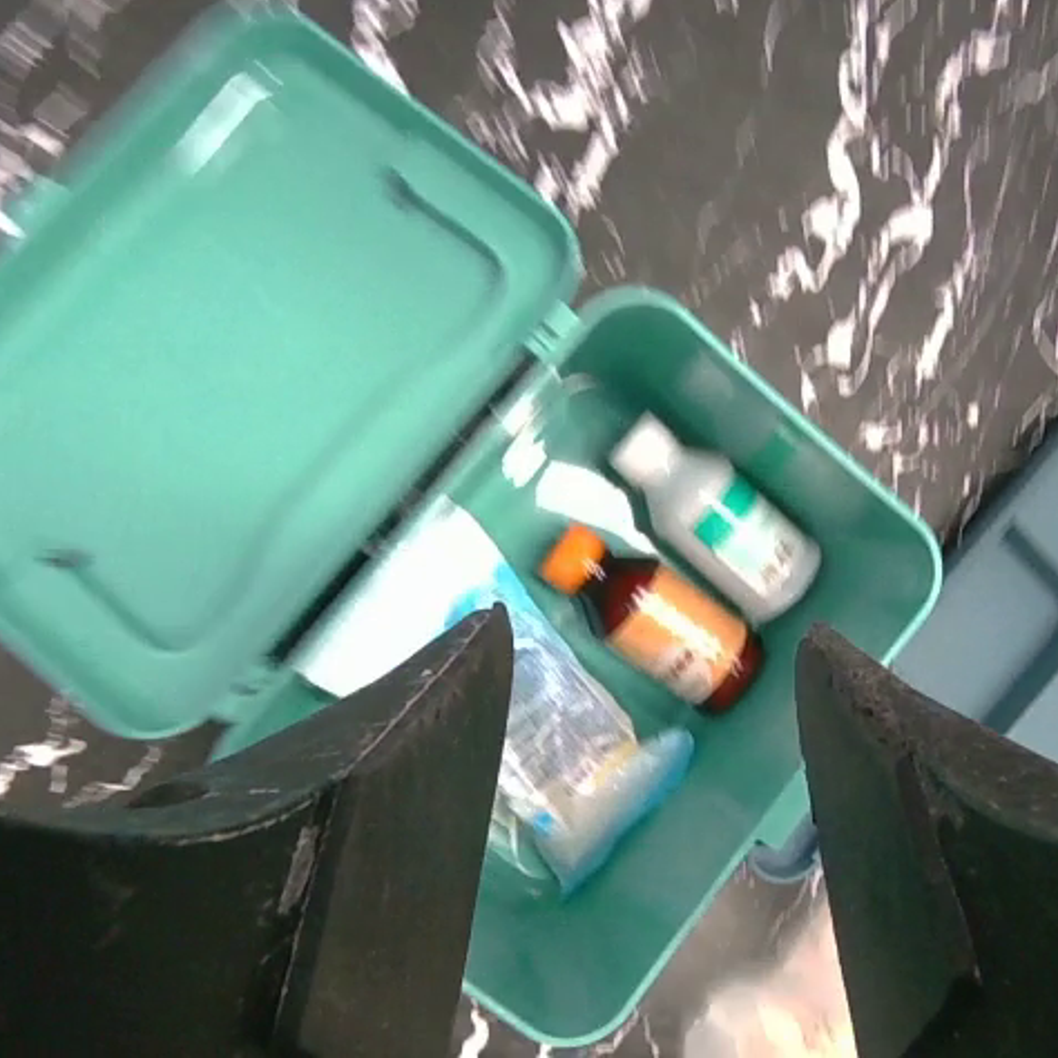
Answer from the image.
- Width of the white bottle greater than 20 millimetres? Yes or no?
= Yes.
